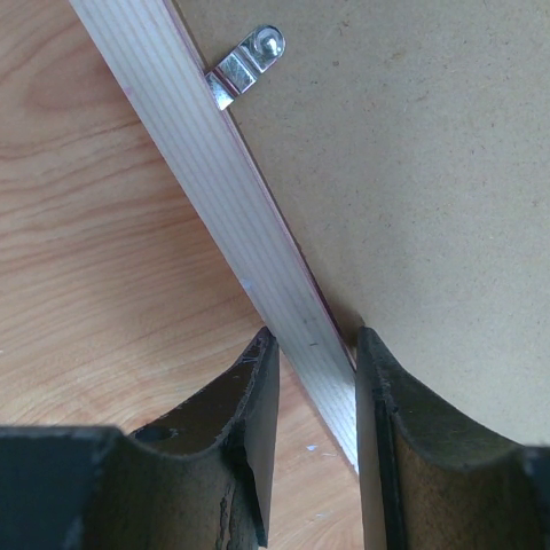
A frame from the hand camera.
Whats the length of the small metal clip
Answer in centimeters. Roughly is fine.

About 2 cm.

